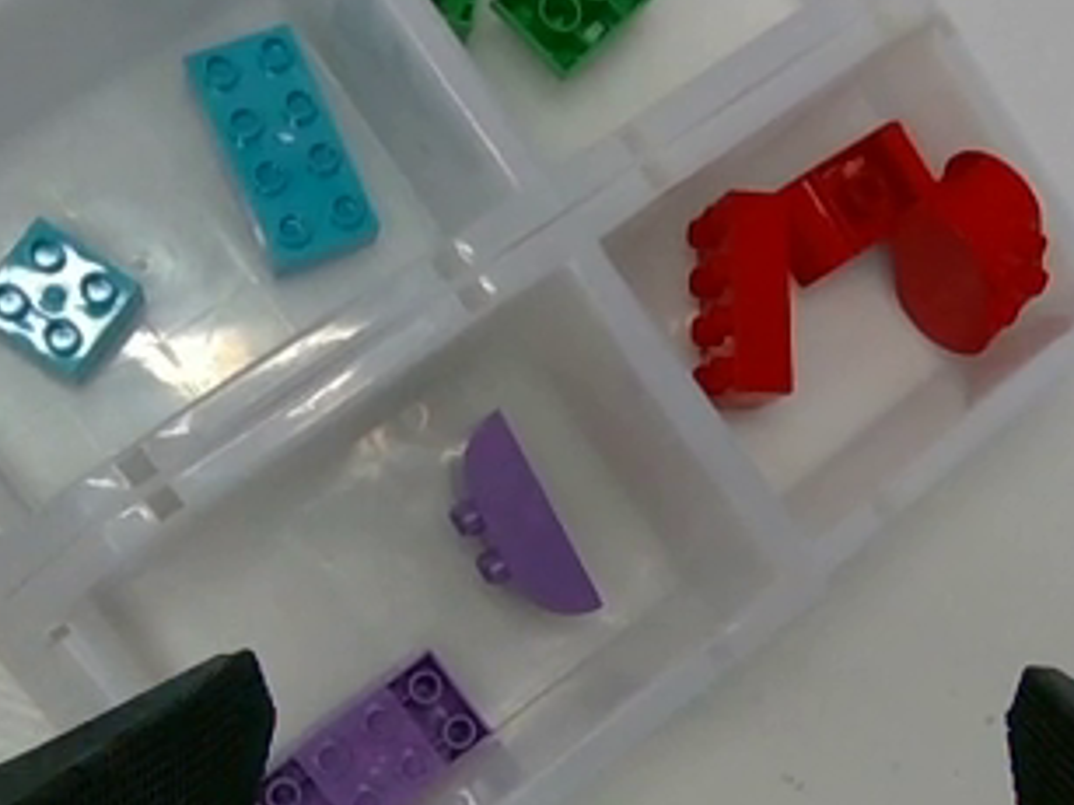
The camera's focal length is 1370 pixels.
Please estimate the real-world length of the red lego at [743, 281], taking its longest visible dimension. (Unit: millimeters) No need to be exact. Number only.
64
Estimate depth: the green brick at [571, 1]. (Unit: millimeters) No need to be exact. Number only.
420
